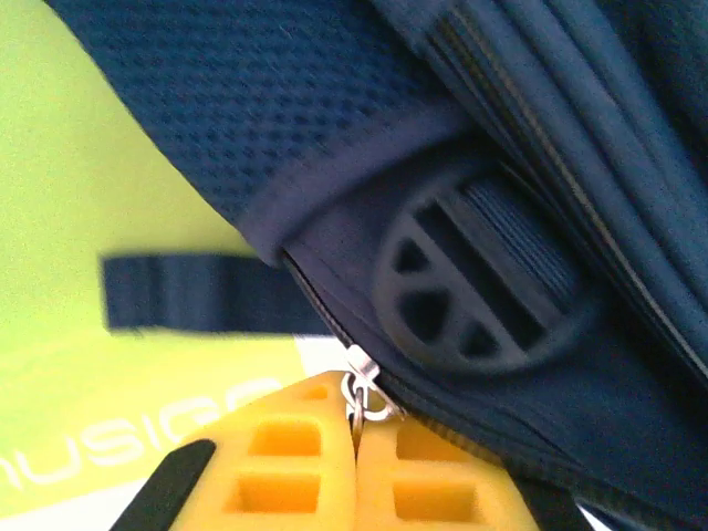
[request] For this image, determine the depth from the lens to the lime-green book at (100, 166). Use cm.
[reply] 13.4
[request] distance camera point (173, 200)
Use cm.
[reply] 13.4
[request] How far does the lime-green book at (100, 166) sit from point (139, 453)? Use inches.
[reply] 3.8
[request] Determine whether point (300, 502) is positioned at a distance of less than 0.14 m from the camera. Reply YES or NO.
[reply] YES.
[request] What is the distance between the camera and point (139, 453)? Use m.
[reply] 0.148
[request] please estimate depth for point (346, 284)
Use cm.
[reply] 6.7
